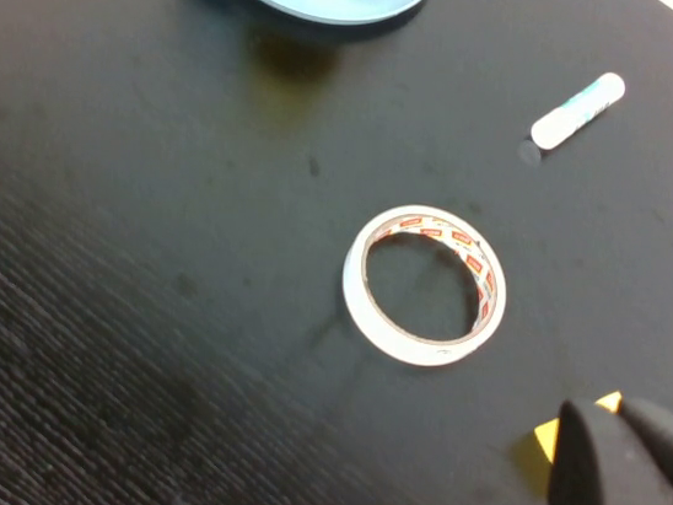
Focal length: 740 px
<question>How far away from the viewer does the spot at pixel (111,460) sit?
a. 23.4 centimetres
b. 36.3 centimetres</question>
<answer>b.</answer>
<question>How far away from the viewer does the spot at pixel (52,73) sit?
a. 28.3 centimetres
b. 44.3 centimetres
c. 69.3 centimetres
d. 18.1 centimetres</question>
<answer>b.</answer>
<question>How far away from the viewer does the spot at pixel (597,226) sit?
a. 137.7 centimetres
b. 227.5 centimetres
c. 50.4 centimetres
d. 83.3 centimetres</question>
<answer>c.</answer>
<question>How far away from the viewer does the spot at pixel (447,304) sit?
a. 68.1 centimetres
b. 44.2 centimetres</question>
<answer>b.</answer>
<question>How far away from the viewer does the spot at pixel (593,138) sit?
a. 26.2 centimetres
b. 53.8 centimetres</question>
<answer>b.</answer>
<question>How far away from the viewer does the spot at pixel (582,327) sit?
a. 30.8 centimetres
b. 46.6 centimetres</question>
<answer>b.</answer>
